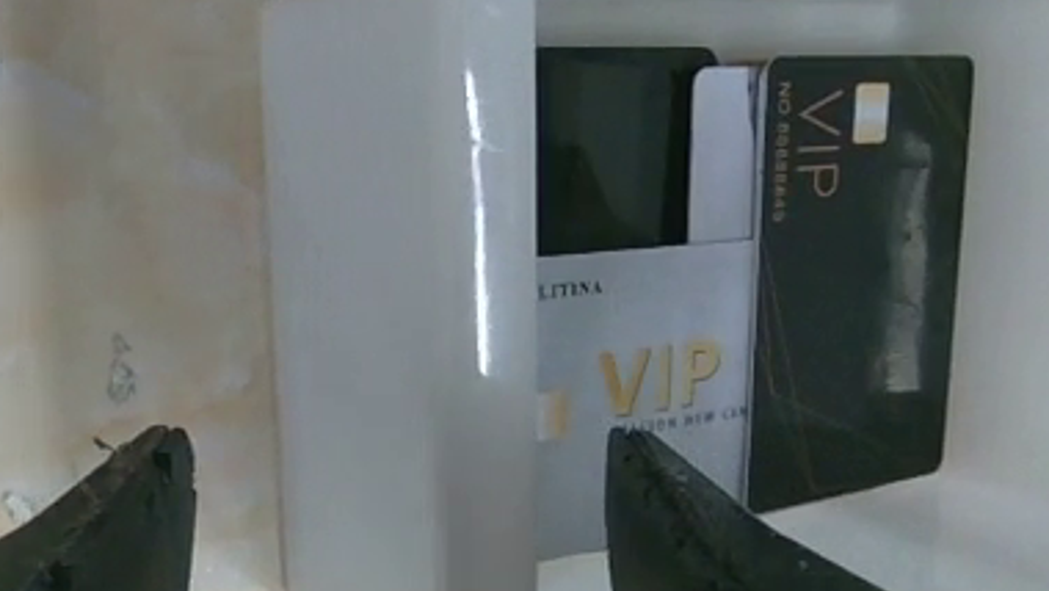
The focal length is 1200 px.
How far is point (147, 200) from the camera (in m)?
0.181
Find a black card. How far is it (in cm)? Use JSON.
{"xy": [870, 114], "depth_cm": 22.3}
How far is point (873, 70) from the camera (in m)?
0.222
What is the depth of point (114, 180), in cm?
17.9
